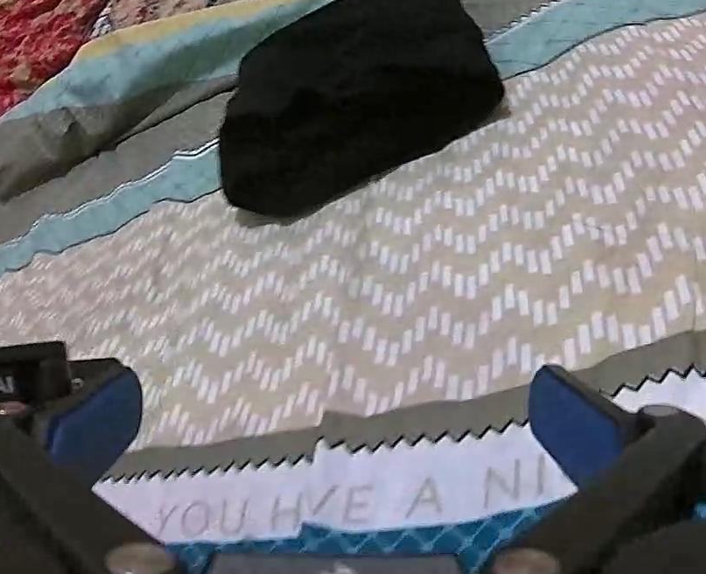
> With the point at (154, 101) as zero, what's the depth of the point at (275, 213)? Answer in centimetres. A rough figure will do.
approx. -27 cm
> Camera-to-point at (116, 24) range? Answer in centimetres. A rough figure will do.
approx. 81 cm
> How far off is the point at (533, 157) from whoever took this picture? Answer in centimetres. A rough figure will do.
approx. 38 cm
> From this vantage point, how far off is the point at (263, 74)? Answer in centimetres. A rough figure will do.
approx. 48 cm
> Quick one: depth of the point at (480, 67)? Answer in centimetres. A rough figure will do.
approx. 41 cm
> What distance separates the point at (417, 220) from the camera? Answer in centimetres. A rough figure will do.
approx. 40 cm
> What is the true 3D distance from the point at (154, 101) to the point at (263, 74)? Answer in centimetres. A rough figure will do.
approx. 31 cm
